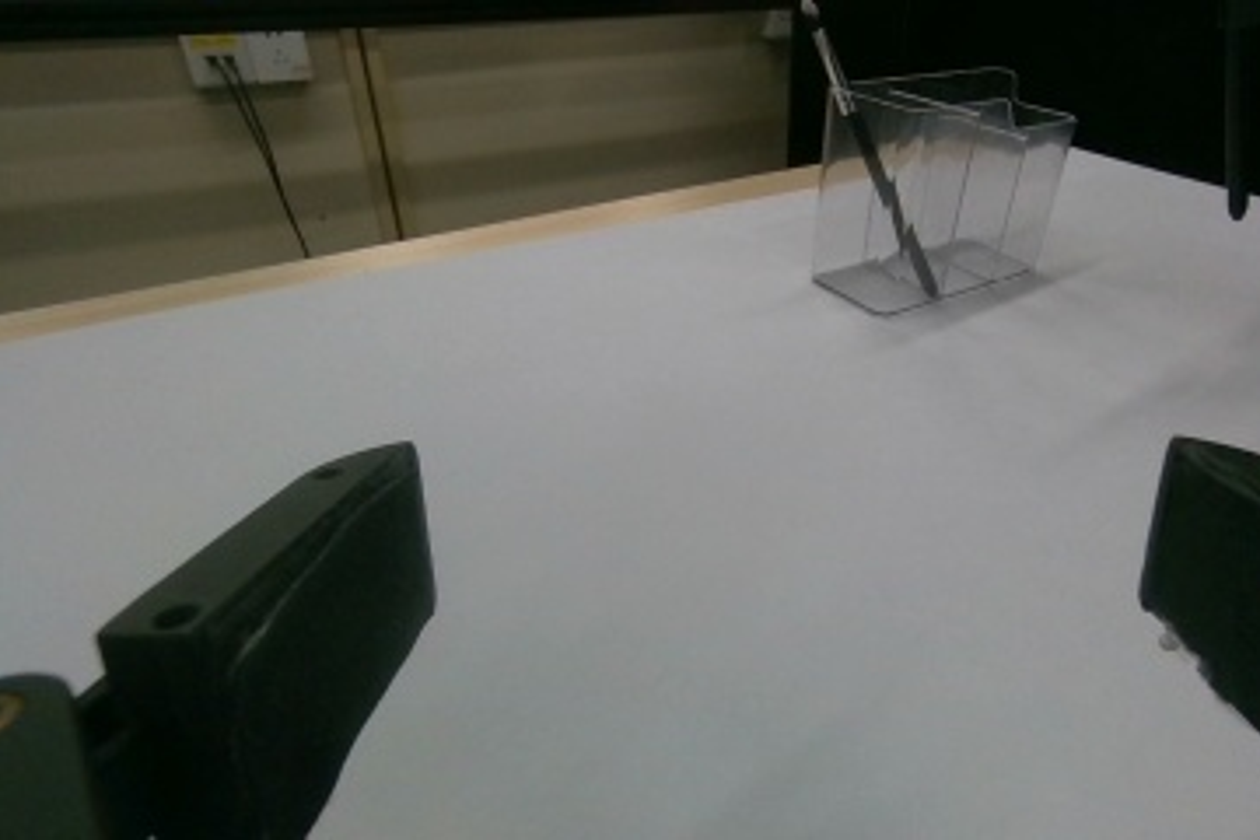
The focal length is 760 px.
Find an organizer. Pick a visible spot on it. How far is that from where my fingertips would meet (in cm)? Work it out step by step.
Where the fingertips would meet: at (776, 471), depth ≈ 11.4 cm
Organizer: at (971, 148), depth ≈ 35.4 cm
Forward = object depth - fingertip depth = 35.4 - 11.4 = 24.0 cm
Right of the fingertips ≈ 11.2 cm
Down from the fingertips ≈ -13.5 cm
Straight-line distance = √(forward² + right² + down²) = √(24.0² + 11.2² + (-13.5)²) = 29.7 cm
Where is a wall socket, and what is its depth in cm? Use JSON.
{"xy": [271, 54], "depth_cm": 118.8}
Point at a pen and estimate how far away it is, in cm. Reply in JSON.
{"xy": [848, 110], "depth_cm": 35.2}
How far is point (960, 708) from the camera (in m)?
0.20
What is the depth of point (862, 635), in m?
0.21
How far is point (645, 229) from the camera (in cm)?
47.9
